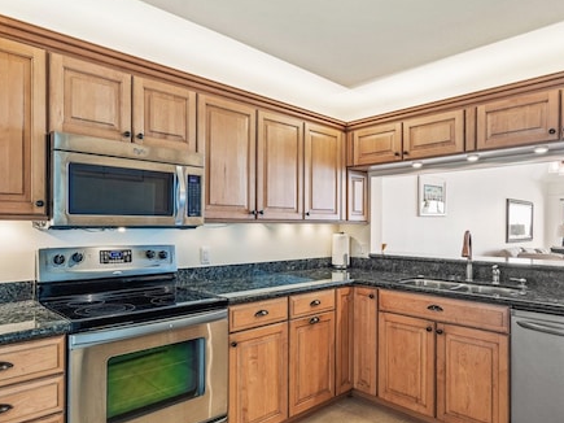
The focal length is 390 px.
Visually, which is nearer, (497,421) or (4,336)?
(4,336)

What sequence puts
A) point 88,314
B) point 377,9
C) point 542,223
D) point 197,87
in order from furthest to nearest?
point 542,223 → point 197,87 → point 377,9 → point 88,314

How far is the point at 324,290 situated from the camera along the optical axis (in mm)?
2863

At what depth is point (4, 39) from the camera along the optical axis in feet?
6.16

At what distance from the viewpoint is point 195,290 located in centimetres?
256

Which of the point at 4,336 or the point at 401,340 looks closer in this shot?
the point at 4,336

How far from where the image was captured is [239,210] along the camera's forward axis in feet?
9.07

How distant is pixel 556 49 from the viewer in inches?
101

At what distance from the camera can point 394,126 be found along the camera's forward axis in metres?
3.24

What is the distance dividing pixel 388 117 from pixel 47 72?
2.43m

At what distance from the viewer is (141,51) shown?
2639 mm

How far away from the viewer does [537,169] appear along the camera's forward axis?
6670 millimetres

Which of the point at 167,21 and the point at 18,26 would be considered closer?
the point at 18,26

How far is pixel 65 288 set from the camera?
219cm

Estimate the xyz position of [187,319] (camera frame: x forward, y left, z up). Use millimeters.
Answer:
(2058, 501, -576)

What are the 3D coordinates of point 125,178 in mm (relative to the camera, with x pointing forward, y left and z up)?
(2159, 857, 178)

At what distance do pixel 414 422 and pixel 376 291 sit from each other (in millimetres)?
955

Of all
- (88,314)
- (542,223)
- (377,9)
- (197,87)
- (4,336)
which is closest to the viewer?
(4,336)

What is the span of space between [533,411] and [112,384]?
7.49 feet

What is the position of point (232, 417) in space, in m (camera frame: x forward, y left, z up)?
(2.30, 0.29, -1.23)

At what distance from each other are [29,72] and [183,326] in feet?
4.79

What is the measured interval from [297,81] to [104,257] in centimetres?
204

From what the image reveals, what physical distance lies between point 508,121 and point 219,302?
87.3 inches
